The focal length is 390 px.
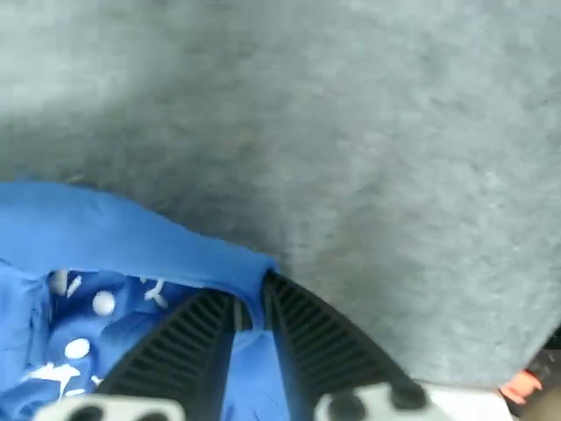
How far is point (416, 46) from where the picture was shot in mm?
172

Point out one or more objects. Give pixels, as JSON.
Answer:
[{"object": "blue shirt", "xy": [132, 238]}]

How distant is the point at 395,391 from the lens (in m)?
0.075

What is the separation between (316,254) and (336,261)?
1.1cm

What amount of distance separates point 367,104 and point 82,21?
0.422 feet

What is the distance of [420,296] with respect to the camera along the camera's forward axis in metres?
0.209

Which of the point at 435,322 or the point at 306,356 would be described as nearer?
the point at 306,356

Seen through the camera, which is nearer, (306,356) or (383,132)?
(306,356)

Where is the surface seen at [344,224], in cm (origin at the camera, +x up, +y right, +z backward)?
(-0.7, 3.3, -19.8)

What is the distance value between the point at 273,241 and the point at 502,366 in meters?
0.144

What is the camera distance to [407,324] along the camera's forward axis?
0.700ft

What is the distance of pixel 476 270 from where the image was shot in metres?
0.208

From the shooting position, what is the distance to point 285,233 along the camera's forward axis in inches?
7.86

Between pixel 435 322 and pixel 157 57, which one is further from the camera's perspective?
pixel 435 322

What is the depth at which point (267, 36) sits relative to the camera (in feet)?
0.560

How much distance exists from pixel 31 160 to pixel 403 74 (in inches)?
6.96

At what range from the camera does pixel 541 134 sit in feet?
0.605

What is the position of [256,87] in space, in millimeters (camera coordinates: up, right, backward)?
(56, -10, -178)
